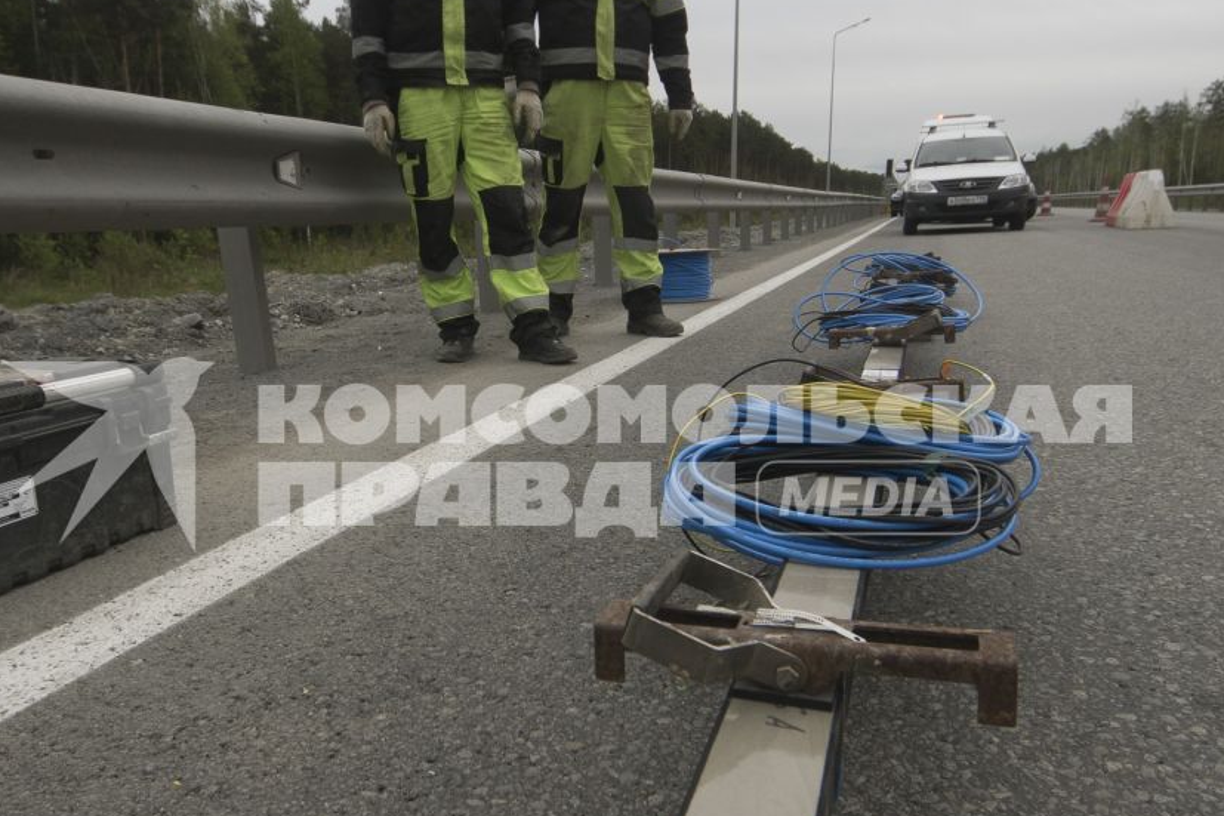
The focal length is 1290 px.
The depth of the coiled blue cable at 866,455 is 1.54 m.
